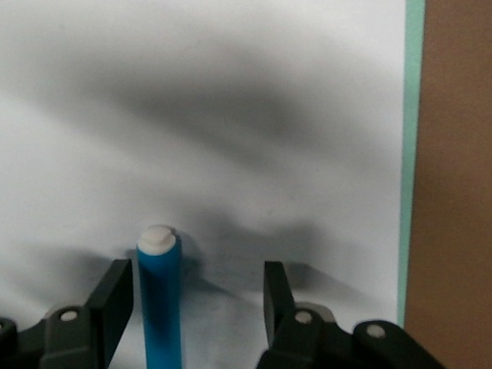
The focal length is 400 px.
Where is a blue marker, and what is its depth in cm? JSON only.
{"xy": [159, 245], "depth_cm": 15.3}
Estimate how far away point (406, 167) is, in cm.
15.5
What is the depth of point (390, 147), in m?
0.153
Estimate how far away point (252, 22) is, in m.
0.143
